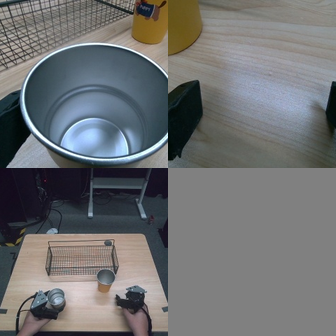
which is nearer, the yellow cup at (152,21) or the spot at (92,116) Looking at the yellow cup at (152,21) and the spot at (92,116), the camera sits closer to the spot at (92,116).
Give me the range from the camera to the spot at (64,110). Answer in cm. In this image, the depth of the spot at (64,110) is roughly 12.5 centimetres.
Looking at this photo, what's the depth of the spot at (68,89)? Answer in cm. The distance from the camera to the spot at (68,89) is 11.9 centimetres.
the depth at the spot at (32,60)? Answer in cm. Measured from the camera, the spot at (32,60) is 22.7 centimetres away.
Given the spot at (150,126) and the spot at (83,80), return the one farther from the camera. Of the two, the spot at (150,126) and the spot at (83,80), the farther is the spot at (83,80).
